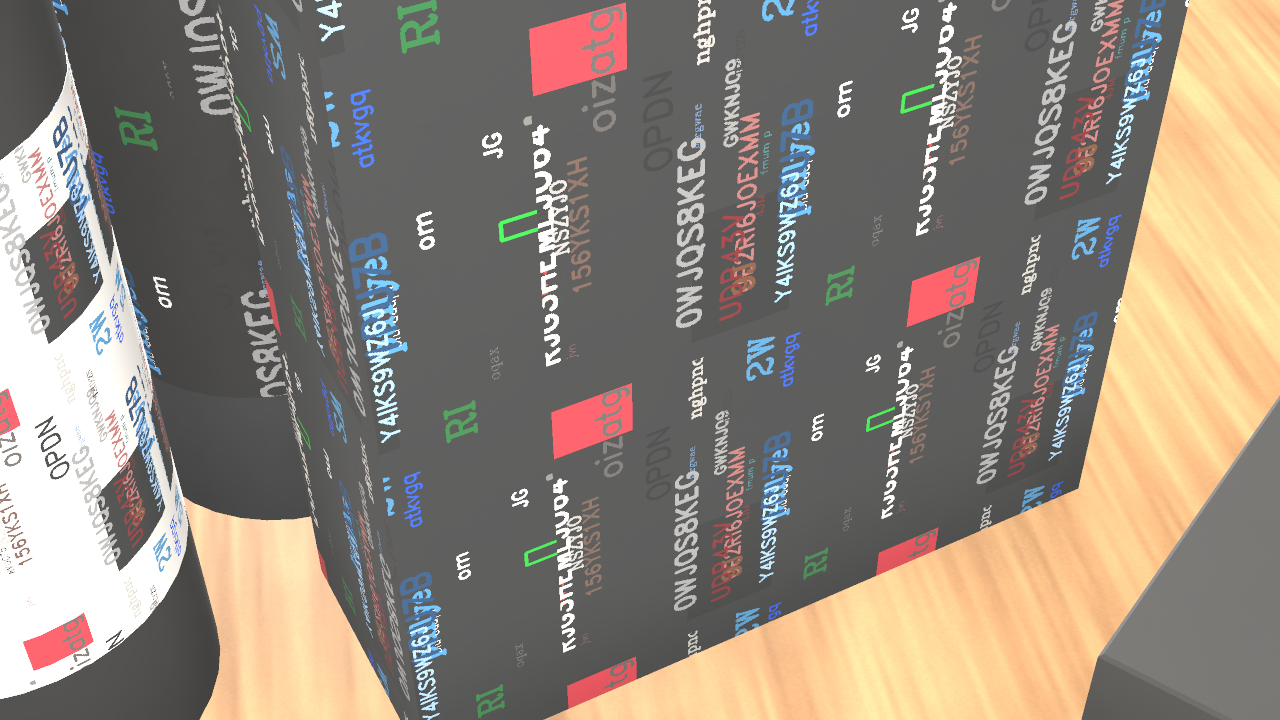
Farther one, the spot at (1272, 119) or the spot at (22, 26)? Use a full sentence. Comparing the spot at (22, 26) and the spot at (1272, 119), the more distant object is the spot at (1272, 119).
Report the point-to-point distance between the spot at (834, 294) and the spot at (766, 357). Use a full sentence. The Euclidean distance from the spot at (834, 294) to the spot at (766, 357) measures 18 millimetres.
Need the camera-distance difference: the spot at (1244, 282) minus the spot at (48, 267). Use a full sentence. Relative to the camera, the spot at (1244, 282) is deeper than the spot at (48, 267) by 196 millimetres.
Less than 900 millimetres between the lens and the spot at (1129, 604)? yes
How far does the spot at (834, 294) lie from the point of view of this shot? Use a full sentence. The z-distance from the camera to the spot at (834, 294) is 332 millimetres.
How far away from the viewer does the spot at (766, 357) sit? Use a full sentence. The camera sees the spot at (766, 357) at a depth of 333 millimetres.
Please compute the straight-line distance between the spot at (1129, 604) and the spot at (1272, 119). Use a full sentence. Taking depth into account, the spot at (1129, 604) and the spot at (1272, 119) are 216 millimetres apart.
